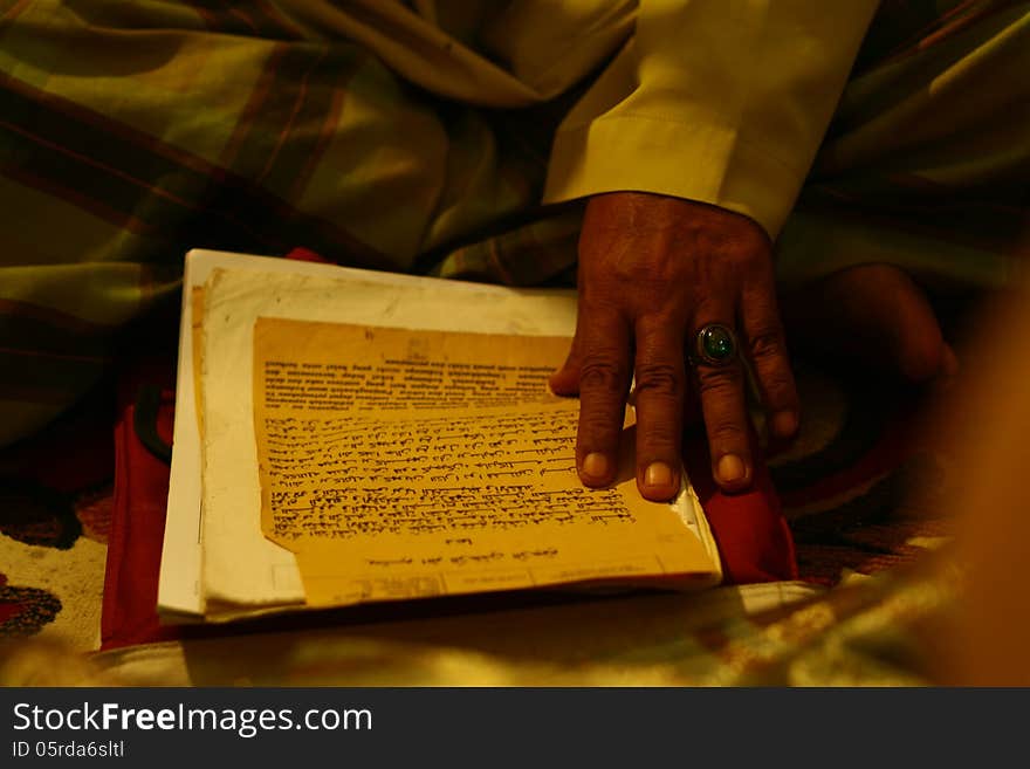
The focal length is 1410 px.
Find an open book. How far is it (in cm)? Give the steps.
Location: (388, 447)
Edges: (177, 400), (706, 522)
Apparent span = sqrt((706 - 177)**2 + (522 - 400)**2) = 543 px
Real span ~ 28.0 cm
Distance from the camera = focal length * real span / apparent span = 1410 * 28.0 / 543 = 72.7 cm
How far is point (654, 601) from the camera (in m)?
0.687
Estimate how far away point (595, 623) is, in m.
0.679
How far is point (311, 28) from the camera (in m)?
0.920
